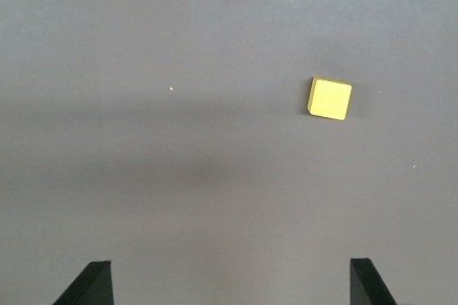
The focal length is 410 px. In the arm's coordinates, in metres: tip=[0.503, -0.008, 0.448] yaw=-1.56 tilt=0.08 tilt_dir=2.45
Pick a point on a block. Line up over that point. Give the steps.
Block: pixel (329, 98)
Spot straight below the gripper: (262, 106)
Gap right in the image ≈ 0.093 m
Gap up in the image ≈ 0.017 m
Image right, in the arm's axes = (cos(yaw), sin(yaw)) = (cos(-1.56), sin(-1.56)) = (0.011, -1.000)
Image up, in the arm's axes = (-sin(yaw), cos(yaw)) = (1.000, 0.011)
Move = gap right · image right + gap up · image up = 0.093 · (0.011, -1.000) + 0.017 · (1.000, 0.011) = (0.018, -0.093) m
New position = tip + move = (0.503, -0.008) + (0.018, -0.093) = (0.521, -0.101) m
Distance to move = √(0.018² + (-0.093)²) = 0.095 m
Lined up before moving (within 0.02 m)? 0.095 ≥ 0.02, so no
